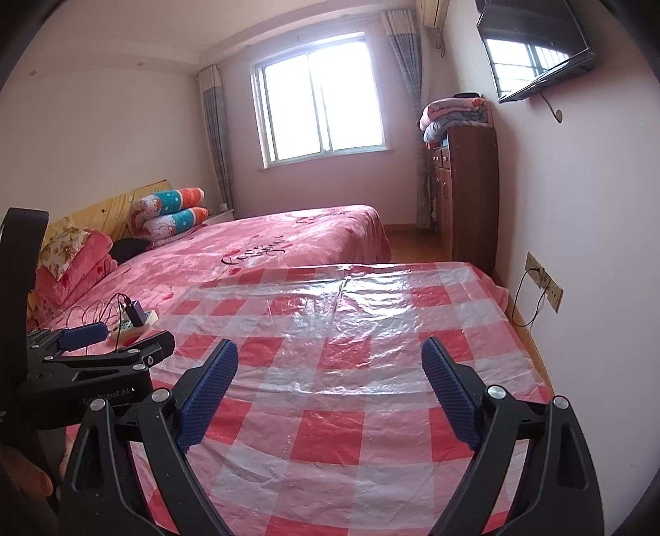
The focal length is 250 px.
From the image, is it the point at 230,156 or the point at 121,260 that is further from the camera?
the point at 230,156

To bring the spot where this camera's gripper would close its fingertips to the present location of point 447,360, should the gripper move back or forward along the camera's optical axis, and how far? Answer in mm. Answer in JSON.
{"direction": "back", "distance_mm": 40}

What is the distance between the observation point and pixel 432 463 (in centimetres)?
14.1

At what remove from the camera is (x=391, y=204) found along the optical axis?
2529 mm

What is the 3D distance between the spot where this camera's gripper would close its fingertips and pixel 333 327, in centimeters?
20.6

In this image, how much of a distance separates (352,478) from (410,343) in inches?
6.62

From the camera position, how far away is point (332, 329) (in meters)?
0.330

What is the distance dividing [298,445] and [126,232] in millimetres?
2480

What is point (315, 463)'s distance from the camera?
6.33 inches

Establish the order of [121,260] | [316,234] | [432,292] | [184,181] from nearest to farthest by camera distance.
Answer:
[432,292] < [316,234] < [121,260] < [184,181]

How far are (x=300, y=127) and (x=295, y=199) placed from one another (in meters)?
0.859

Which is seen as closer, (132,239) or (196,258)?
(196,258)

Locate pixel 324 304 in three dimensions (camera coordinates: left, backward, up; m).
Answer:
(0.013, -0.392, -0.048)

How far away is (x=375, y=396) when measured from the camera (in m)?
0.218

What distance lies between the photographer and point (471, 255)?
1.443m

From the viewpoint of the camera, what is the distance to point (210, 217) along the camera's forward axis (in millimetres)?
2463

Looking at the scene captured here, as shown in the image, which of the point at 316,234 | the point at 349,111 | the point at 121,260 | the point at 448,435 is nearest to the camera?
the point at 448,435

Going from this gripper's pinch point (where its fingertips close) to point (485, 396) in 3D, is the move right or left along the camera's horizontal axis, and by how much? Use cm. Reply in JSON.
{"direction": "right", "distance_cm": 4.9}

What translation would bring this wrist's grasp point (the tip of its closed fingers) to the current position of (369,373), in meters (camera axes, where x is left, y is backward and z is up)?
(-0.037, -0.118, -0.068)

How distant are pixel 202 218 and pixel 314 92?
1.782m

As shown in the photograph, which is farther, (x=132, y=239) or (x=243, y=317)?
(x=132, y=239)

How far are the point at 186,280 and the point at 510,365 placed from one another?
1.022 meters

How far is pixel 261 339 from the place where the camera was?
33.1cm

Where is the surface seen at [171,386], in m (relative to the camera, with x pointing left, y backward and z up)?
(0.206, -0.253, -0.145)

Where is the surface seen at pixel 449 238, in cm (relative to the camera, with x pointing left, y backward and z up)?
(-78.9, -158.8, 23.6)

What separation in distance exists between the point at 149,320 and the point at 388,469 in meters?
0.736

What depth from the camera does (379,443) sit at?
170 millimetres
